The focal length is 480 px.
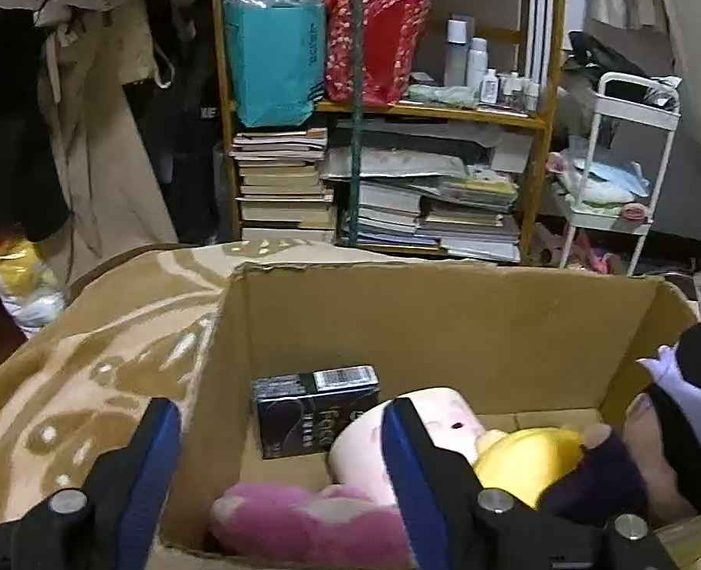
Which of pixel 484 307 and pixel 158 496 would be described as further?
pixel 484 307

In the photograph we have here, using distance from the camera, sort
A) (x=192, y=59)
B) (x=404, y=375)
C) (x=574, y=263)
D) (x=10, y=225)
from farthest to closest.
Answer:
1. (x=574, y=263)
2. (x=192, y=59)
3. (x=10, y=225)
4. (x=404, y=375)

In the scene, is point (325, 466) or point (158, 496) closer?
point (158, 496)

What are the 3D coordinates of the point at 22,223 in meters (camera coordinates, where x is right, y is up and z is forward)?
(-0.627, 0.122, 0.757)

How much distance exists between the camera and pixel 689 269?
1.247 m

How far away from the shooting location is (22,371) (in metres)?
0.324

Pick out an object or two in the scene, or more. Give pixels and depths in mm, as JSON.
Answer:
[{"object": "tan patterned blanket", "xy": [103, 393], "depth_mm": 299}, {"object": "pale round-faced plush", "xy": [366, 451], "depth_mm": 212}, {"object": "yellow plush", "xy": [524, 459], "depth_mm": 186}, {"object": "black tissue pack", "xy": [312, 420], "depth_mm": 237}, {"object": "small white trolley", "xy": [628, 154], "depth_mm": 1014}, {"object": "cardboard box", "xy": [431, 324], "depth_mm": 243}]

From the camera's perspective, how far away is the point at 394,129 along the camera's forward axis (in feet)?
3.230

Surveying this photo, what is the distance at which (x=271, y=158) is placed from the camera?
0.950m

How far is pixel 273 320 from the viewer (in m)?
0.237

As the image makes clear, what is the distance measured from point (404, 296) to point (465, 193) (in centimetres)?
85.3

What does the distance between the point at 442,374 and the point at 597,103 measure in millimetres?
712

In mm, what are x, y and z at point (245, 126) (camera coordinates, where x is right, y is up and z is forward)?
(-208, 323, 913)

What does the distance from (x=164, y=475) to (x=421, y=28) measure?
0.950 m

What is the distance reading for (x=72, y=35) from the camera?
0.664 m

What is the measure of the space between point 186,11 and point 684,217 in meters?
1.548

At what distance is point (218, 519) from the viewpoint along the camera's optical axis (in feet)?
0.518

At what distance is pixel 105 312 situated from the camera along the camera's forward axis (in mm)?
387
